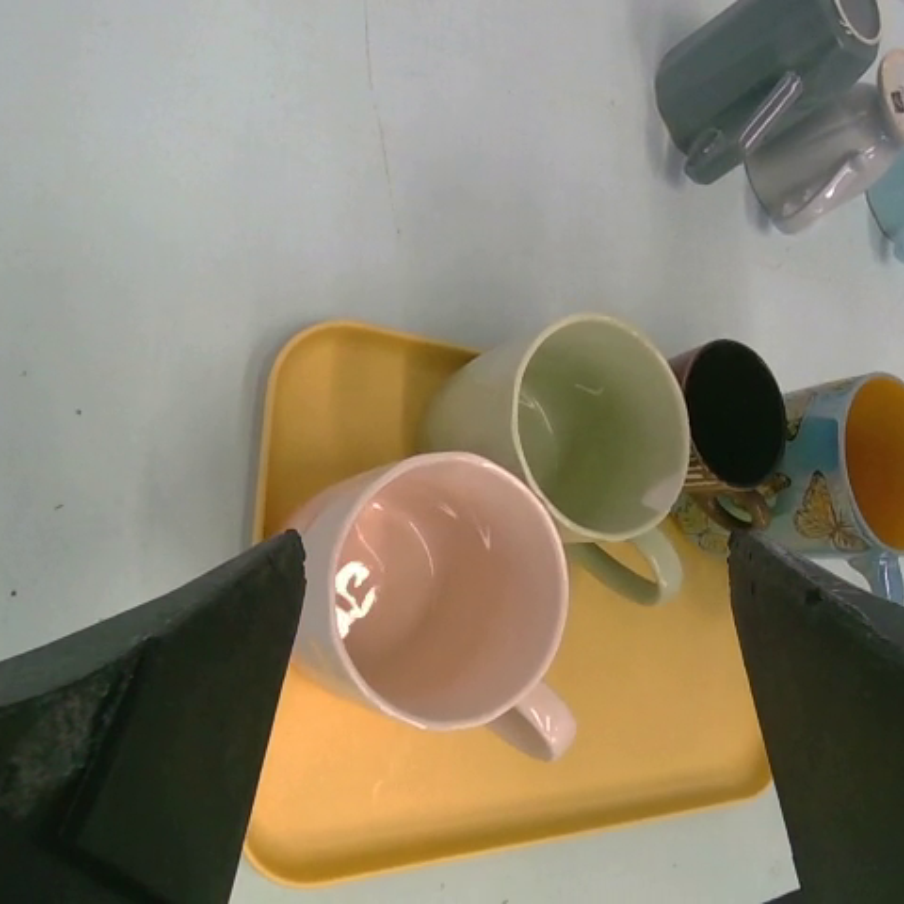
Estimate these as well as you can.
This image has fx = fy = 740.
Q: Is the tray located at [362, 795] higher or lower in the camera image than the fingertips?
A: Lower.
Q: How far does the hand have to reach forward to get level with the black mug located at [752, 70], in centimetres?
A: 34.5 centimetres.
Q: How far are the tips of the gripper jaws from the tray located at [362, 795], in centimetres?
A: 19.8 centimetres.
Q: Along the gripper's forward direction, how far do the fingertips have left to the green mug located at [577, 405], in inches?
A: 6.0 inches.
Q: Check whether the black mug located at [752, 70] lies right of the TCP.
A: Yes.
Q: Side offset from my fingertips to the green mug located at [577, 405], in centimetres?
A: 2.8 centimetres to the right.
